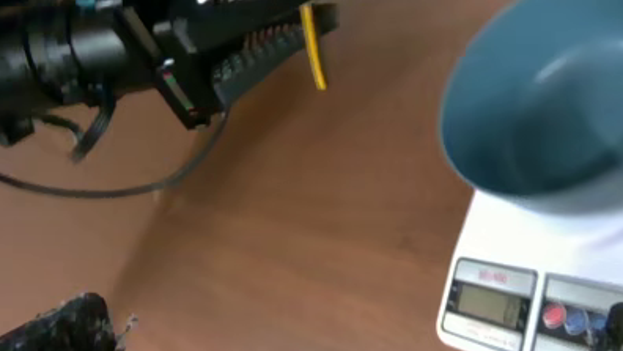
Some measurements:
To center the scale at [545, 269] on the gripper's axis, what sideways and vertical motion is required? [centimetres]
right 11.8 and down 14.2
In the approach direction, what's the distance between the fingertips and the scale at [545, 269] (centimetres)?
19.2
